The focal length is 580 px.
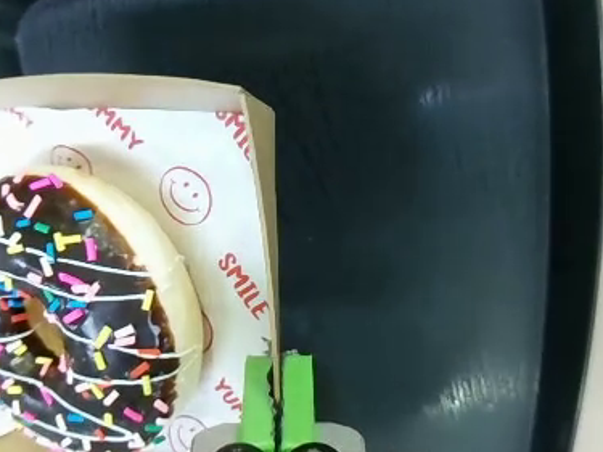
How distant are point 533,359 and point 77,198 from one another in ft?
0.81

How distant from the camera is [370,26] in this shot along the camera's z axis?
0.24 metres

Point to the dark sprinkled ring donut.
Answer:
(97,271)

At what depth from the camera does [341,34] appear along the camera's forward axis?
0.24 meters

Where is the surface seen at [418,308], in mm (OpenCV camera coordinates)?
(59, 41, 286)

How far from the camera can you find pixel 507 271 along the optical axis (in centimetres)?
27.4

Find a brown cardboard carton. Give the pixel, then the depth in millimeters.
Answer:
[219,148], 146 millimeters

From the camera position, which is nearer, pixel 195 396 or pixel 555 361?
pixel 195 396

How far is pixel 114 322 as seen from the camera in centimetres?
14.9

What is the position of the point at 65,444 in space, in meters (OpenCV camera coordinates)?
(-0.076, 0.071, 0.169)

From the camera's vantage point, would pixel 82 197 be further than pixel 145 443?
No

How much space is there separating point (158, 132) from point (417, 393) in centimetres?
22.1

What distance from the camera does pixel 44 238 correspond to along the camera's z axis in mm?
148

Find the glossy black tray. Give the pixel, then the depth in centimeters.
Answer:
(426, 124), 25.3 centimeters

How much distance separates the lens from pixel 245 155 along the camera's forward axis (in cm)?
14.4

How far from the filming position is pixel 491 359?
293 millimetres

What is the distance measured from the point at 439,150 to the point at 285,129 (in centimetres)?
7.0

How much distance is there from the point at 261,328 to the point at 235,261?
21mm

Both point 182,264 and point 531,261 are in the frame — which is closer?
point 182,264

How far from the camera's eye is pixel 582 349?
0.857 feet
